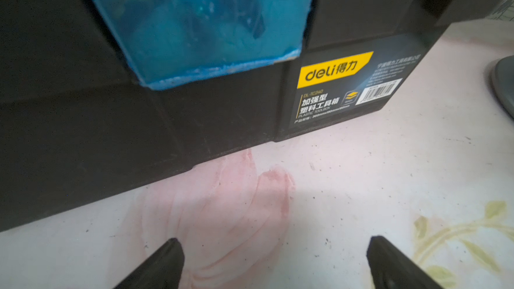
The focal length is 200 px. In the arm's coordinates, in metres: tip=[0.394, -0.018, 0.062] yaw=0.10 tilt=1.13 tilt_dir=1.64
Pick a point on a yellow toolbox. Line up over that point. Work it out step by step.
Yellow toolbox: at (211, 112)
Spot straight below the gripper: (272, 262)
Error right in the picture ≈ -0.039 m
Error up in the picture ≈ 0.063 m
Picture right, in the arm's axes = (cos(yaw), sin(yaw)) = (cos(0.10), sin(0.10)) = (0.995, 0.100)
Picture up, in the arm's axes = (-sin(yaw), cos(yaw)) = (-0.100, 0.995)
Move = error right × picture right + error up × picture up = -0.039 × (0.995, 0.100) + 0.063 × (-0.100, 0.995) = (-0.045, 0.059) m
Target = tip + move = (0.394, -0.018) + (-0.045, 0.059) = (0.349, 0.041) m
Distance to move = √((-0.045)² + 0.059²) = 0.074 m
Lined up before moving (within 0.02 m)? 0.074 ≥ 0.02, so no
